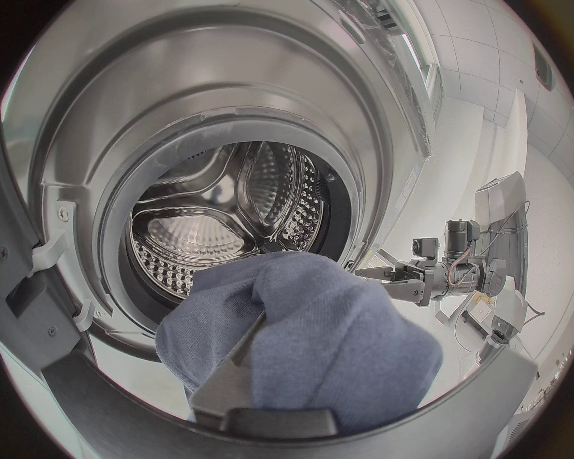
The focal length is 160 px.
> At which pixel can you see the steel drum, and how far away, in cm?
column 240, row 209, 42 cm
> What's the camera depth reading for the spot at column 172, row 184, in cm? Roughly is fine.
I'd estimate 30 cm.
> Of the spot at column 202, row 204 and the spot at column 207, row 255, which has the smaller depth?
The spot at column 202, row 204 sits closer.
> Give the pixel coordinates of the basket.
No basket in view, so I can't say.
